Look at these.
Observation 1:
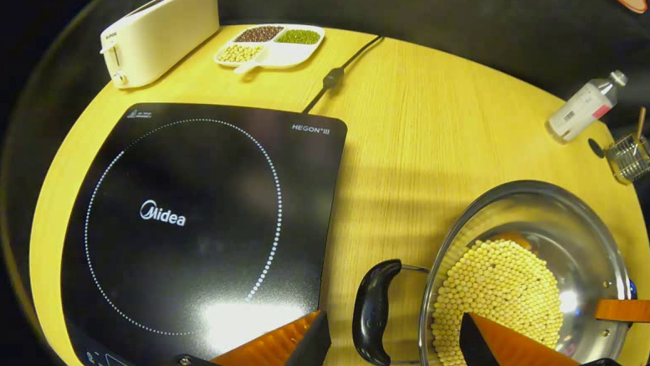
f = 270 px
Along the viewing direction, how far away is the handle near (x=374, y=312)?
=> 0.150 m
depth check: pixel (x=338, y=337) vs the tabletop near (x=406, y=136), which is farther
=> the tabletop near (x=406, y=136)
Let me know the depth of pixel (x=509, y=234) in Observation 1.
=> 0.208 m
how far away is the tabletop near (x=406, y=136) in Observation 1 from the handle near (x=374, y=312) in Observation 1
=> 0.223 m
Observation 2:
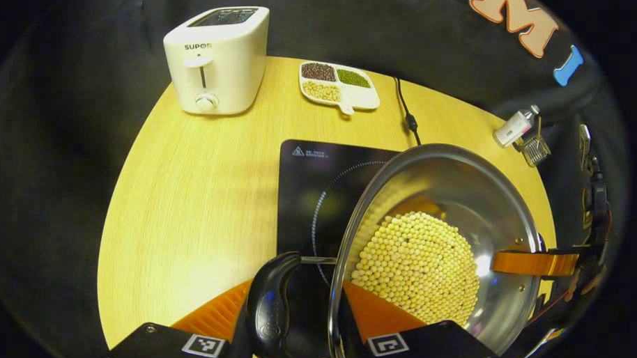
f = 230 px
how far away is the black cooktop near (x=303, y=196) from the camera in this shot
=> 0.222 m
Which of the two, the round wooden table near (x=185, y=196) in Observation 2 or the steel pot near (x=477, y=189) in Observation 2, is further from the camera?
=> the round wooden table
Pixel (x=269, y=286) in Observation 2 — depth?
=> 0.102 m
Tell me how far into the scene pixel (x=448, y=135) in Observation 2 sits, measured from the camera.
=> 0.429 m
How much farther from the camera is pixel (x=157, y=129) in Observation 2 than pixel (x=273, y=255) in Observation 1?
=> 0.090 m
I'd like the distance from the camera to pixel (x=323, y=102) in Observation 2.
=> 0.369 m
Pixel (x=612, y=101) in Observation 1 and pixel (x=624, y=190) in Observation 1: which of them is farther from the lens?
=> pixel (x=624, y=190) in Observation 1
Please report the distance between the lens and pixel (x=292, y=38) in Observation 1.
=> 0.387 m
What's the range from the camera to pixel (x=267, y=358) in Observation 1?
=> 0.090 m
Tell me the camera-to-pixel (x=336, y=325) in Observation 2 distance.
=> 0.091 m
